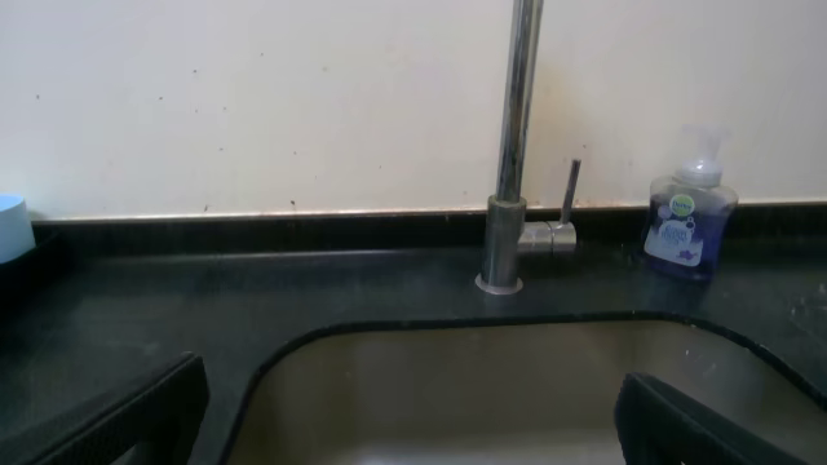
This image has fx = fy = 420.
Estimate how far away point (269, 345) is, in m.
0.355
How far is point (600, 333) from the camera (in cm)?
40.3
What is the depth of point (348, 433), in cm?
38.2
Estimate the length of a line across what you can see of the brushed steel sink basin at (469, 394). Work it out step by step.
True size ≈ 42.2 cm
Edges: (253, 393), (799, 392)
Size in the image = sqrt((799 - 253)^2 + (393 - 392)^2) = 546 px
